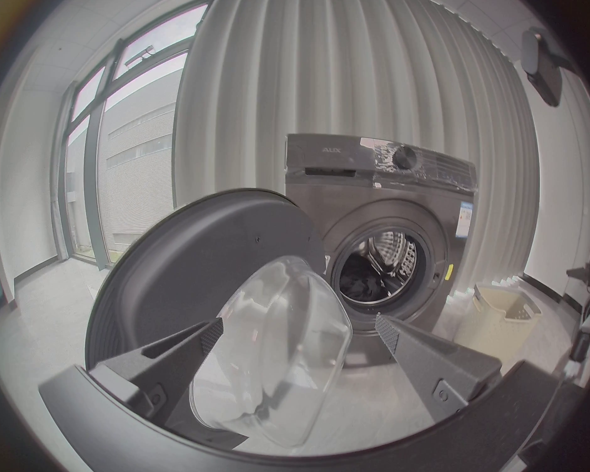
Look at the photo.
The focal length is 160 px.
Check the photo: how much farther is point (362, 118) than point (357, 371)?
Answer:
18.1 centimeters
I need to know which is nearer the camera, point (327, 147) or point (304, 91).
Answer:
Point (327, 147)
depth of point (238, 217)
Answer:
13.6 centimeters
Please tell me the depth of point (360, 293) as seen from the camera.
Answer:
54.1 centimeters
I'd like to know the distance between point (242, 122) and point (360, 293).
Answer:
93.4 centimeters
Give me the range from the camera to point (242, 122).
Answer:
69.1 centimeters
